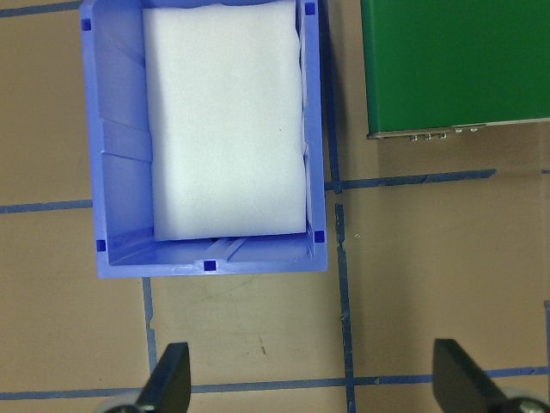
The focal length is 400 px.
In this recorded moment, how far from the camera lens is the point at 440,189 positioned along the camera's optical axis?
45.7 centimetres

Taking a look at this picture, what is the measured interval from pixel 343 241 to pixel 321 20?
254 millimetres

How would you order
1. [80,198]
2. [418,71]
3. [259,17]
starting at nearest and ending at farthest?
[418,71], [259,17], [80,198]

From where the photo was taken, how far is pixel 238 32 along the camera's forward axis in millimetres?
437

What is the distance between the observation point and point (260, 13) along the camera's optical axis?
43.5cm

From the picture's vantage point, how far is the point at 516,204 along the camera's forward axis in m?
0.453

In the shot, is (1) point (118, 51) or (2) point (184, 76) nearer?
(1) point (118, 51)

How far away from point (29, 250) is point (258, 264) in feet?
1.079

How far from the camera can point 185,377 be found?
0.135 m

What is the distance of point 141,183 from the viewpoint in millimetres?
419

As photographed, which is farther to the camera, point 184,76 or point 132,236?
point 184,76

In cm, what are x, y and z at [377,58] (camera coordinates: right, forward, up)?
(9.7, 38.8, 14.5)

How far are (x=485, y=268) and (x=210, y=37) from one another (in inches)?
16.08

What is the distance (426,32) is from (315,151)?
17.1cm

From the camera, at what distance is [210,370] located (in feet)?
1.609

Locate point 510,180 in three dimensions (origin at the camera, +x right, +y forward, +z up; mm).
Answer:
(264, 451, 30)

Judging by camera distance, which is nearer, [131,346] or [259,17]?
[259,17]

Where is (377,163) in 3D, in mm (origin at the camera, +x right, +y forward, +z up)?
(114, 458, 50)

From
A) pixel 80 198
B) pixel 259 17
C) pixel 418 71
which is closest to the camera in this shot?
pixel 418 71

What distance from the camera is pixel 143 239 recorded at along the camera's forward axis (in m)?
0.418

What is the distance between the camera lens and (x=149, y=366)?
49.4 centimetres

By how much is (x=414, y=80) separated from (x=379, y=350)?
308mm

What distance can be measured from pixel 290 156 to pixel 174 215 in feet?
0.476
